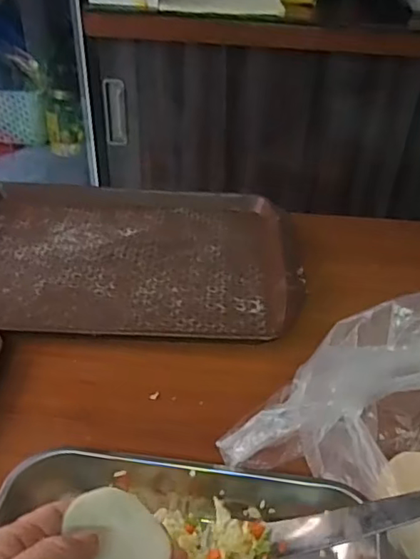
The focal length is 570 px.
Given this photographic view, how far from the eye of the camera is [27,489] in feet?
1.22

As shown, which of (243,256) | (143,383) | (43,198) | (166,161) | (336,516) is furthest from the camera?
(166,161)

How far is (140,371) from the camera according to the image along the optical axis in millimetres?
520

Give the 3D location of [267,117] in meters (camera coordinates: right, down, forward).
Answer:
(0.136, -0.373, 1.416)

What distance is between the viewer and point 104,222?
29.21 inches

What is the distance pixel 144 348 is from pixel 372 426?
226mm

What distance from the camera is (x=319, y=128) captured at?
141.9 cm

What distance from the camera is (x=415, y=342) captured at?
462 millimetres

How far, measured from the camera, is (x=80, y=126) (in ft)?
4.85

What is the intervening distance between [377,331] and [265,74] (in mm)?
1024

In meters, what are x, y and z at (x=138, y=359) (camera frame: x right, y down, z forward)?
(-0.067, 0.077, 0.532)

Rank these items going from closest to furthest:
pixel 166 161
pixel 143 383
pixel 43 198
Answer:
pixel 143 383
pixel 43 198
pixel 166 161

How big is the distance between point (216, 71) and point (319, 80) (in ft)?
0.76

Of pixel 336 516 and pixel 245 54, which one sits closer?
pixel 336 516

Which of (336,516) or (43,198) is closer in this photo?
(336,516)

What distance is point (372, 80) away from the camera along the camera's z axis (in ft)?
4.39

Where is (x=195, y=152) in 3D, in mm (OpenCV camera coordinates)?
(-33, -301, 1446)

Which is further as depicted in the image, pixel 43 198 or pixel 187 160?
pixel 187 160

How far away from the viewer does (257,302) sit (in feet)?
2.02

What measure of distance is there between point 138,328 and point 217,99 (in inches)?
37.07

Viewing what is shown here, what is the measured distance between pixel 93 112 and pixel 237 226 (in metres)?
0.79

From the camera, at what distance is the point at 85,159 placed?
150.7cm

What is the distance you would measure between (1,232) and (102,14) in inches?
30.76
